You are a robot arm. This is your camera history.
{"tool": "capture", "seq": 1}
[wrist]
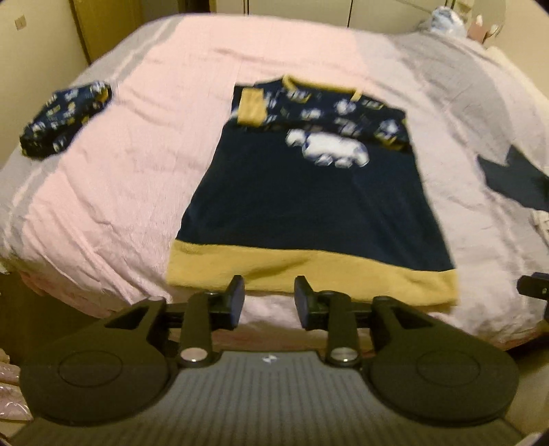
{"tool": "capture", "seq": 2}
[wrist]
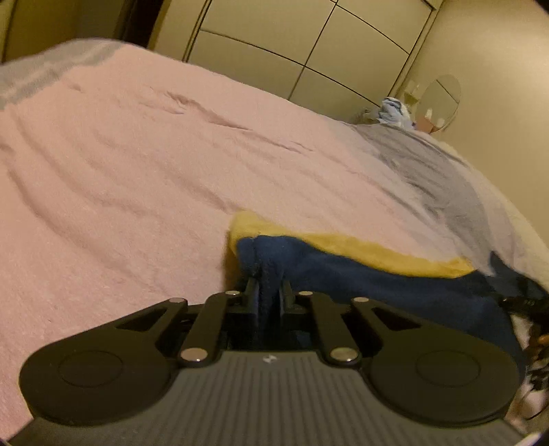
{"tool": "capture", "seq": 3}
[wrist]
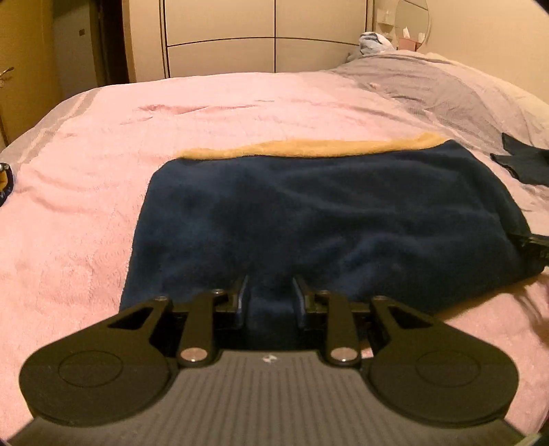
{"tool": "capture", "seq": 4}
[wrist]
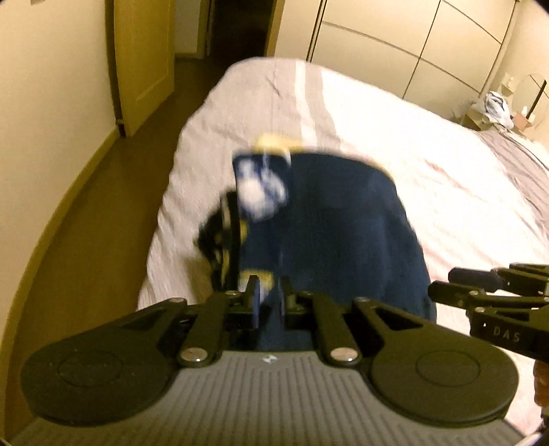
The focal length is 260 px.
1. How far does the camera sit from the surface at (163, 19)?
122.3 cm
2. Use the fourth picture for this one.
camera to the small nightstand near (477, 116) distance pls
141.8 cm
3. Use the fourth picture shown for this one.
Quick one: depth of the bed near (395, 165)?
60.8 cm
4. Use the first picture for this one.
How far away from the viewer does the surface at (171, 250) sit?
36.0 cm
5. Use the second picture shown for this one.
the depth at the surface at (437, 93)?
145.2 cm
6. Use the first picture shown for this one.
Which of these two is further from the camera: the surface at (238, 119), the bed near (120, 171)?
the surface at (238, 119)
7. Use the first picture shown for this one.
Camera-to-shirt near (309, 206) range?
41.7 cm
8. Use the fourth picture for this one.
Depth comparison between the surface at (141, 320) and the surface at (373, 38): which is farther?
the surface at (373, 38)
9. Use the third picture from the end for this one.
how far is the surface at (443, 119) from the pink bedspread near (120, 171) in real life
192.8 cm
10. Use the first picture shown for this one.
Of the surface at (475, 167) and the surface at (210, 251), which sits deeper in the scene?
the surface at (475, 167)
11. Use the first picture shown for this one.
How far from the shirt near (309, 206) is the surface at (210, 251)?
17.0 cm
